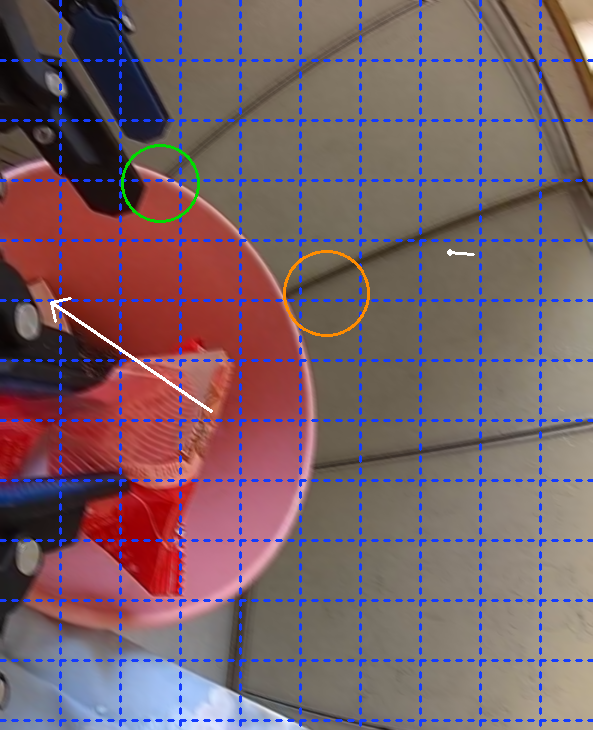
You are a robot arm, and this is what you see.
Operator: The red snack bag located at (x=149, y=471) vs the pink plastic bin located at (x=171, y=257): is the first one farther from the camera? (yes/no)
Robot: No
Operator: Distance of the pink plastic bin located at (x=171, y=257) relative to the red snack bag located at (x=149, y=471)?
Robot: They're about 0.181 m apart.
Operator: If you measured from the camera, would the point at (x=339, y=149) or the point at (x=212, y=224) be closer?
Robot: The point at (x=212, y=224), by the look of it.
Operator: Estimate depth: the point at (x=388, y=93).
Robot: It's 0.521 m away.
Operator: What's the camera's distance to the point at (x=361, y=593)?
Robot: I'd estimate 0.583 m.
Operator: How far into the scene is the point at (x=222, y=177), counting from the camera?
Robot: It's about 0.677 m away.
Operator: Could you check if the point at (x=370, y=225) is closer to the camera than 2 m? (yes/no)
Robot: Yes
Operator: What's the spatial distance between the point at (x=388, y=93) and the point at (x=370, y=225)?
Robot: approx 0.267 m
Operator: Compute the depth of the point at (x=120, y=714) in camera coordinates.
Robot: The depth is 0.130 m.
